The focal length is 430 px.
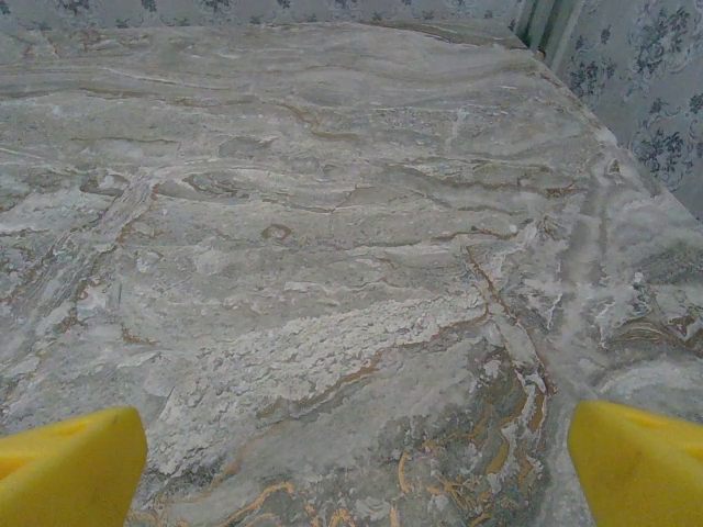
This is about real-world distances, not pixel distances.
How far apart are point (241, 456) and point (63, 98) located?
0.274 m

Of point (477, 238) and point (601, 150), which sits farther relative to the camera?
point (601, 150)

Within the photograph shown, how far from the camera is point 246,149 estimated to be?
10.06 inches

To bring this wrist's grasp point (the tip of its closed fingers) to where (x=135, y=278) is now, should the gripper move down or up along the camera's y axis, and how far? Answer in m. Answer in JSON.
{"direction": "up", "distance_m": 0.029}

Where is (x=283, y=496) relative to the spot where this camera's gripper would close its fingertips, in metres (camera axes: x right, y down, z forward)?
(-0.024, 0.040, 0.044)

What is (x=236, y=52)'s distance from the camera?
0.338m

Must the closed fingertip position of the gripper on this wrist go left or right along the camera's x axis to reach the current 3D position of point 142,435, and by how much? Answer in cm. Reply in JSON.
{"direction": "left", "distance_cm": 4.8}

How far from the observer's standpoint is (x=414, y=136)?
27.2cm

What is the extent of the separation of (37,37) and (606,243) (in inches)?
17.13

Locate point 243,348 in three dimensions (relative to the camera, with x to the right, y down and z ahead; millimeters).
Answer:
(-44, 34, 171)

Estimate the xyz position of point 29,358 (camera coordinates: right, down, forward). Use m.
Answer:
(-0.126, 0.037, 0.165)

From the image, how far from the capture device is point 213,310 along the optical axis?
0.183 m

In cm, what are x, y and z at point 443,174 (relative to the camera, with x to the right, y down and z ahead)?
(5.2, -5.2, 24.9)

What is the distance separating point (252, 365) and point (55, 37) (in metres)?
0.345

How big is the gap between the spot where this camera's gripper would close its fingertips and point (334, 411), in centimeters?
6.6

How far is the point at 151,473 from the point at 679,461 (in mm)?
145

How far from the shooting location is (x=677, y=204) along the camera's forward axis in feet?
0.789

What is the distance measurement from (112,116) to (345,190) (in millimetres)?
164

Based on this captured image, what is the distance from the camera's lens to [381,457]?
147mm

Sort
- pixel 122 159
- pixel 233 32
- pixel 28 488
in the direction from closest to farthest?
pixel 28 488
pixel 122 159
pixel 233 32

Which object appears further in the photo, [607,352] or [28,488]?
[607,352]

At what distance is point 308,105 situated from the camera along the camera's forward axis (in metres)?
0.290

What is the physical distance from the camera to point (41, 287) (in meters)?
0.186

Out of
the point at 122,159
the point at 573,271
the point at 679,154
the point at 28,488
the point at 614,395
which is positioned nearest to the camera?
the point at 28,488

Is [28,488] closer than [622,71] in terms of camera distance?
Yes

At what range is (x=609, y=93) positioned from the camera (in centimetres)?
36.4

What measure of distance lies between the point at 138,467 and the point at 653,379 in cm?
18.4
